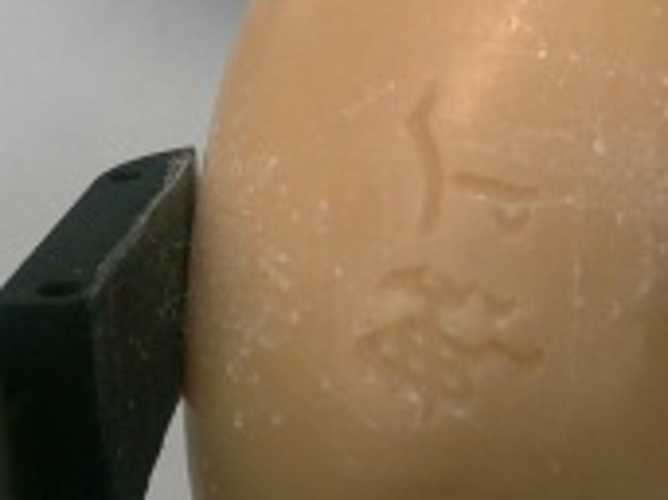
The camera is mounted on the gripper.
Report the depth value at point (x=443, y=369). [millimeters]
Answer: Looks like 73 mm.
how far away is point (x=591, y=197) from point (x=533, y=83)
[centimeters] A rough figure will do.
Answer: 1 cm
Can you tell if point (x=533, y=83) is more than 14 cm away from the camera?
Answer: Nope.
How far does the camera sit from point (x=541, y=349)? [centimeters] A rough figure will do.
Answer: I'd estimate 7 cm.
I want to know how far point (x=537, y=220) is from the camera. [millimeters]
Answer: Approximately 74 mm.
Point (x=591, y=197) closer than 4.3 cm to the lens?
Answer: Nope.
